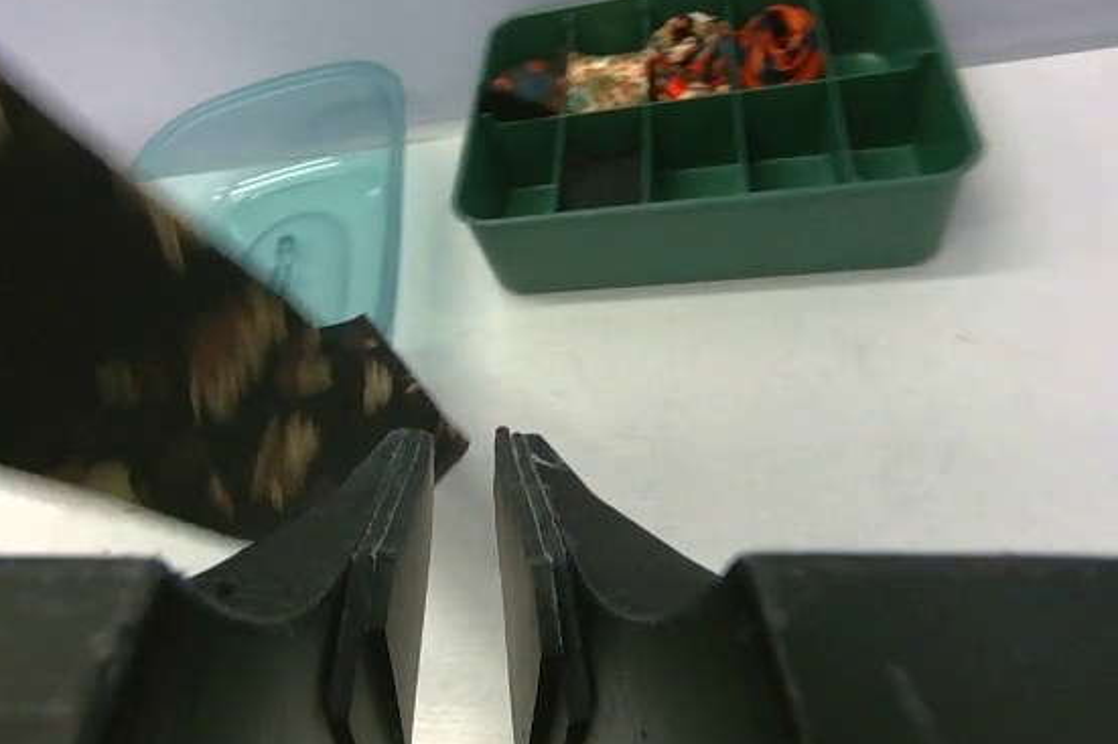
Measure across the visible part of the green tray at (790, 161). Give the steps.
Physical size ~ 30.4 cm
Edges: (455, 185), (963, 95)
Size in the image = sqrt((963 - 455)**2 + (185 - 95)**2) = 516 px
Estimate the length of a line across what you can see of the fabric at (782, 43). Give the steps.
Physical size ~ 4.9 cm
Edges: (741, 50), (815, 39)
Size in the image = sqrt((815 - 741)**2 + (50 - 39)**2) = 75 px
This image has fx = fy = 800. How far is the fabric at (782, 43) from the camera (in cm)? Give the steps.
Distance = focal length * physical size / size in the image = 800 * 4.9 / 75 = 52.3 cm
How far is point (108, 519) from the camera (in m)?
0.545
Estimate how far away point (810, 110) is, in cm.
52.6
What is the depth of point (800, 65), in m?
0.541
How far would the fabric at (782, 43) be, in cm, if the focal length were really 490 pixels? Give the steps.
Distance = focal length * physical size / size in the image = 490 * 4.9 / 75 = 32.0 cm
